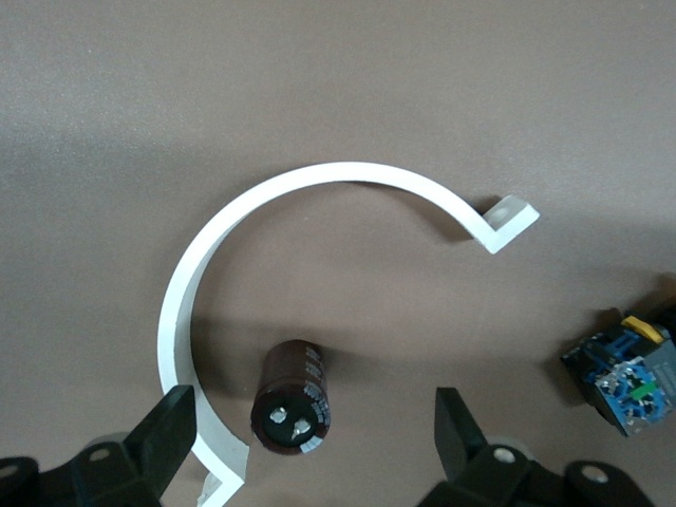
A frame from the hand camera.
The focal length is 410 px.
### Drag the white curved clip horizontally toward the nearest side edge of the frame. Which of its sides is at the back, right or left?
right

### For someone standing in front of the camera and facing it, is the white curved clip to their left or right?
right

